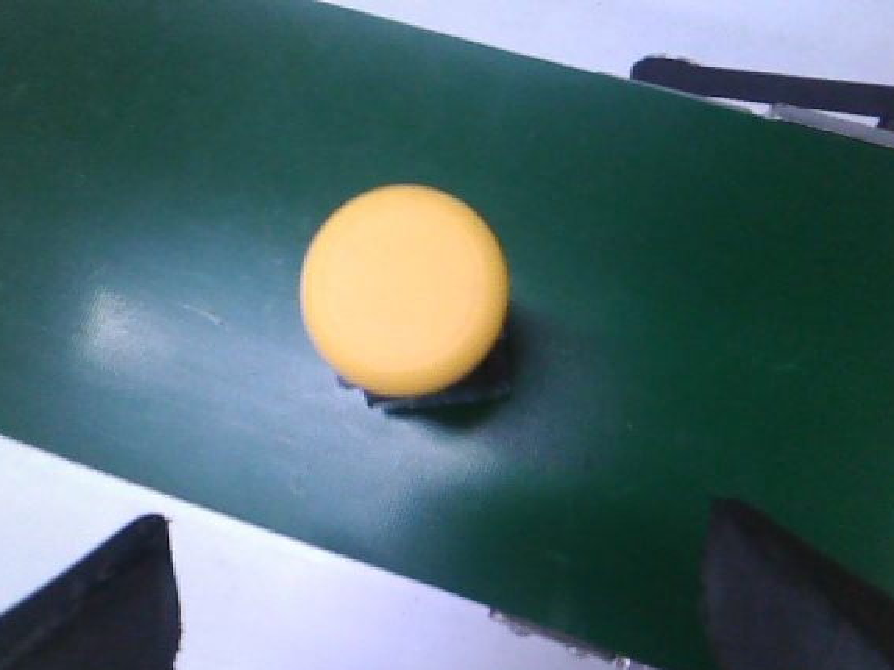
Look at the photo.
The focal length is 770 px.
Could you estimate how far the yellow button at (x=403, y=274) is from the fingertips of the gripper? About 5.3 cm
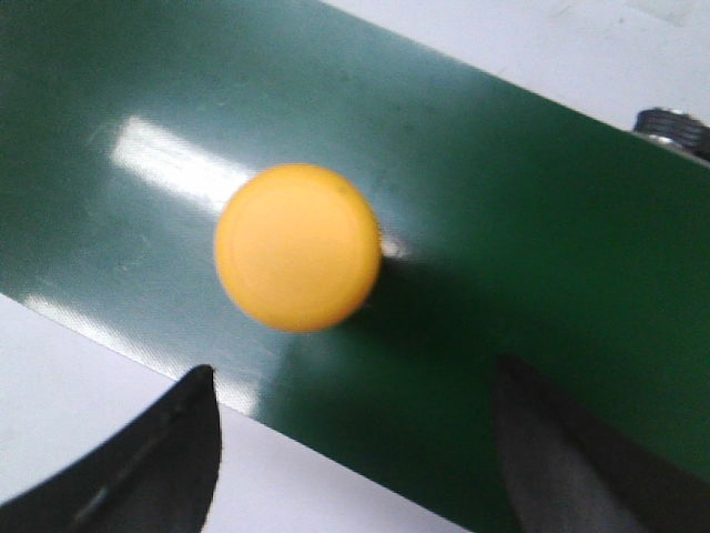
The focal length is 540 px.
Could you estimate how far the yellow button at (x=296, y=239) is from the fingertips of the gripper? About 3.8 cm
